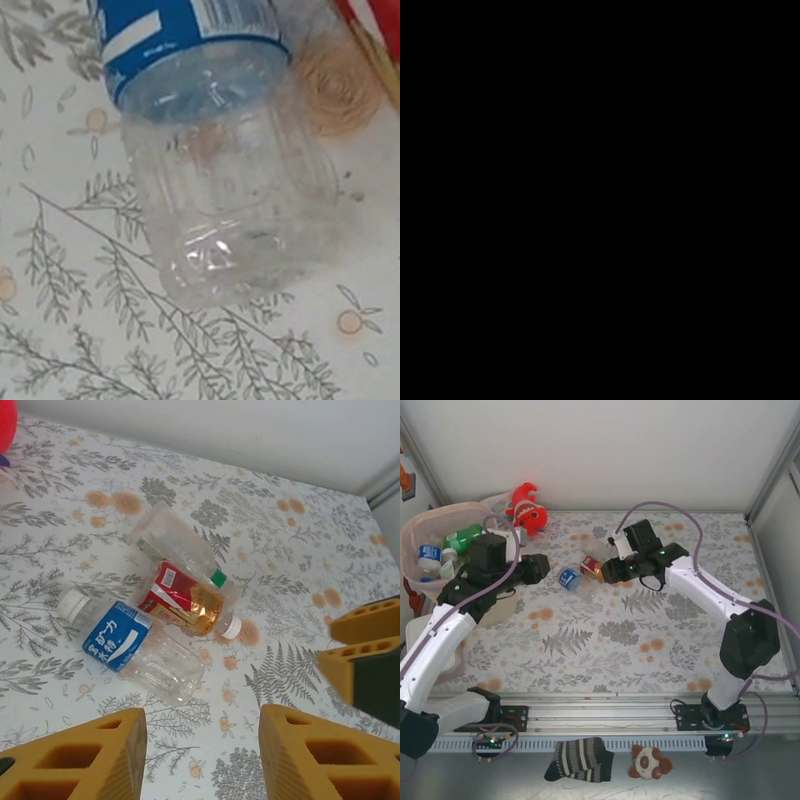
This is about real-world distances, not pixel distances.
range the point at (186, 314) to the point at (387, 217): 83 mm
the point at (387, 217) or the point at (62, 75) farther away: the point at (62, 75)
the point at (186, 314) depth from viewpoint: 287 mm
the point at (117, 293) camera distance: 299 mm
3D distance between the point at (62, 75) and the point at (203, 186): 87 mm
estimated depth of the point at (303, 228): 274 mm
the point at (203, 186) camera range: 284 mm
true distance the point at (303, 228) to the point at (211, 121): 51 mm
